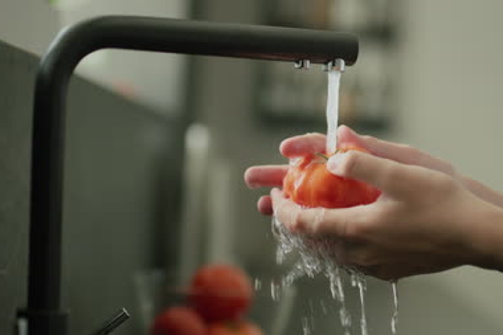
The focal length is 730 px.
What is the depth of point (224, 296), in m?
1.281
